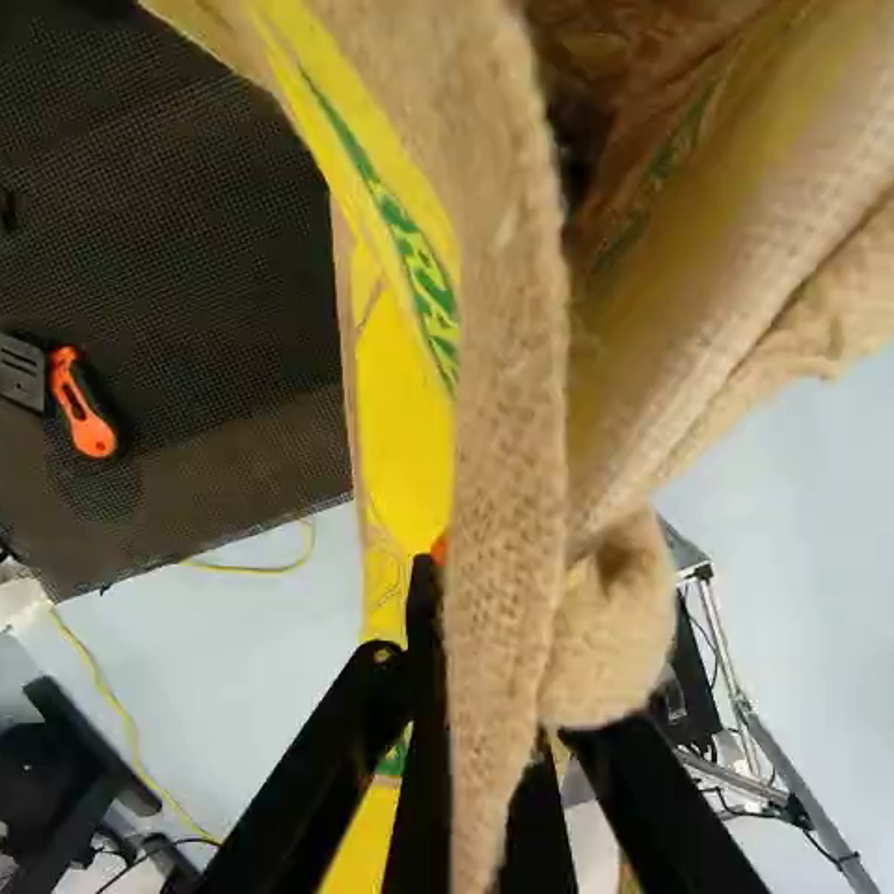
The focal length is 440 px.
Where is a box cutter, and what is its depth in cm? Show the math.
Pixel: (84, 405)
Opposite edges: (52, 350), (104, 459)
Apparent span = sqrt((104 - 52)^2 + (459 - 350)^2) = 121 px
Actual span: about 10.5 cm
Distance from the camera = focal length * actual span / apparent span = 440 * 10.5 / 121 = 38.2 cm
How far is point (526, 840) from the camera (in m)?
0.083
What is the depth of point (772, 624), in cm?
130.3
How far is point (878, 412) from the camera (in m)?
1.113
